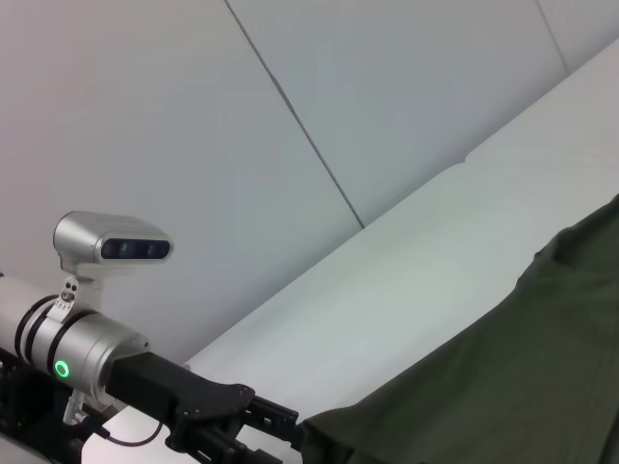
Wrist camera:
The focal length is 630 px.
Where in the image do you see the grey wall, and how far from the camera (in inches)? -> (295, 100), 32.6 in
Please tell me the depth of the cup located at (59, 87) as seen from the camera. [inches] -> I can't spot any cup.
